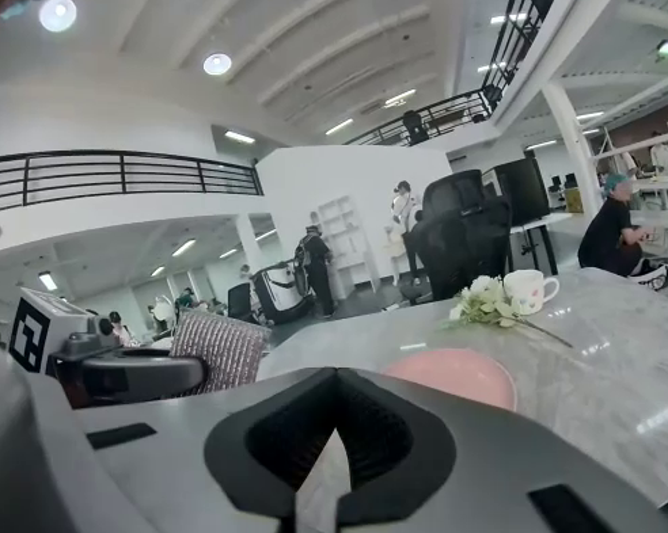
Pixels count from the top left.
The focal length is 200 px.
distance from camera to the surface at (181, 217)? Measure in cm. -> 303.5
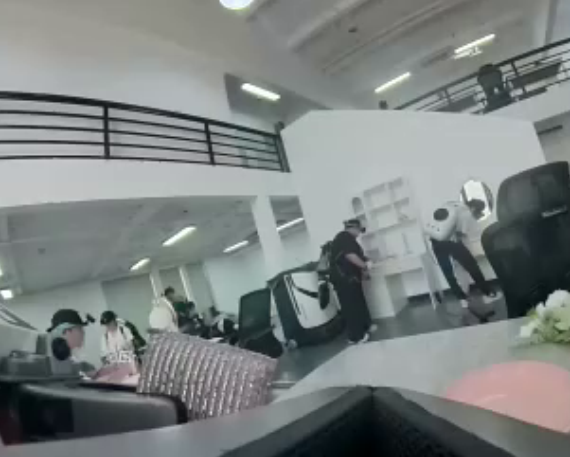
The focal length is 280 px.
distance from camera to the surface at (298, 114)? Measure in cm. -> 596.1
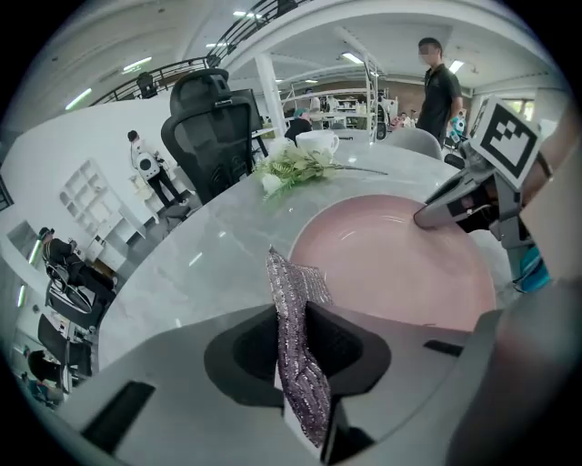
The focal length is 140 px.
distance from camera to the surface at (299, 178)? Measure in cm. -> 29.1
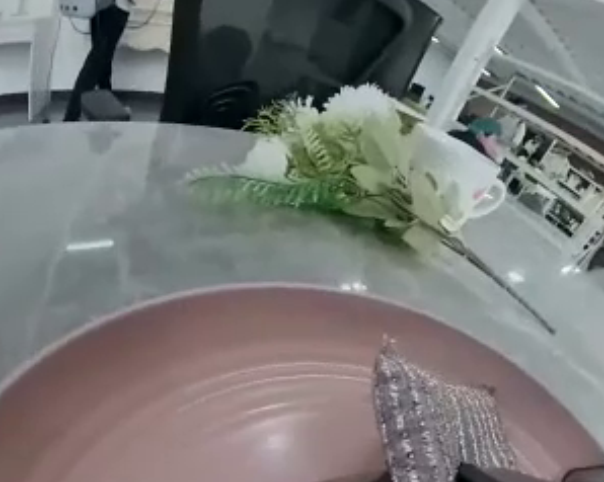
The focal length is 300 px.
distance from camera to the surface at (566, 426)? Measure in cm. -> 8.6
